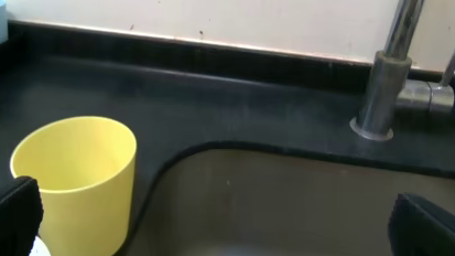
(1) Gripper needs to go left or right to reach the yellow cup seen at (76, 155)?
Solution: left
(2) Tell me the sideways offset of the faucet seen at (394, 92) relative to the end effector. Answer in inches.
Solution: right: 7.4
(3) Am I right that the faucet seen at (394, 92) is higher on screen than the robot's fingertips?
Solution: yes
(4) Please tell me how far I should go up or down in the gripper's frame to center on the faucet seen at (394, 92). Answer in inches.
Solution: down: 4.8
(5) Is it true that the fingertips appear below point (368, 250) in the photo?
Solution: no
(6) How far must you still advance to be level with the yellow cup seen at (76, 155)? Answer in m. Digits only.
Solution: 0.137
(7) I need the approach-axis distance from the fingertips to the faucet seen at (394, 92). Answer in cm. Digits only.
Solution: 26.1
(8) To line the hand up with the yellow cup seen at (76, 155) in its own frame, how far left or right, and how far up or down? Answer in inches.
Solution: left: 4.3, then down: 4.2
